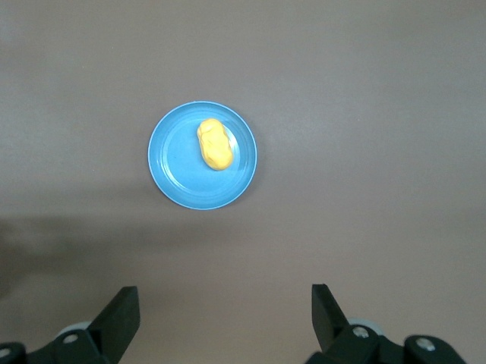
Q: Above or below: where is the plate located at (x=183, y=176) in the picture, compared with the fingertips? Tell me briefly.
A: In the picture, the plate located at (x=183, y=176) is above the fingertips.
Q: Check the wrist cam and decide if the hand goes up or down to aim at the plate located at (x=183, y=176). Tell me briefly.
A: The answer is up.
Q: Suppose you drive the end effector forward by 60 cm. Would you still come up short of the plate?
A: Nope
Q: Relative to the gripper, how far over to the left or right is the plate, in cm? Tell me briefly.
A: It comes to 10 cm to the left.
